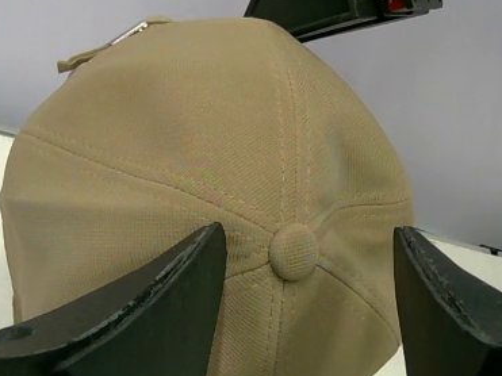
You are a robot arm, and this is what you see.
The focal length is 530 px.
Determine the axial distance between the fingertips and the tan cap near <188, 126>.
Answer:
3.4cm.
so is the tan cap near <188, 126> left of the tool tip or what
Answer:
Yes.
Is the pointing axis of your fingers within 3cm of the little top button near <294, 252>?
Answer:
Yes.
